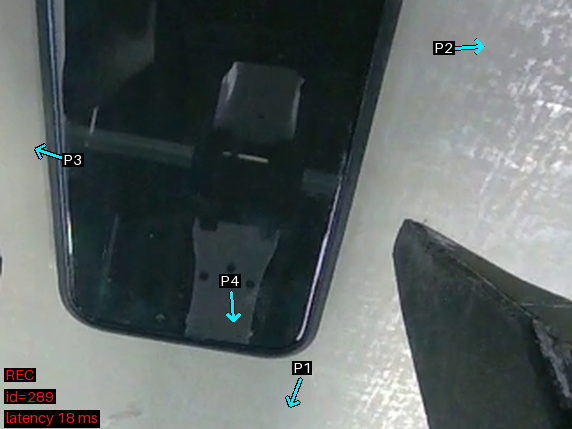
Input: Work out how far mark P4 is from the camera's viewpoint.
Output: 20.0 cm
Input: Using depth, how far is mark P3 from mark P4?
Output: 7.4 cm
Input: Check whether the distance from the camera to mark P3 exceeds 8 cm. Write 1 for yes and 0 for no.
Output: 1
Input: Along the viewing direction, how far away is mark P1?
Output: 24.2 cm
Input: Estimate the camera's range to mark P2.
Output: 15.1 cm
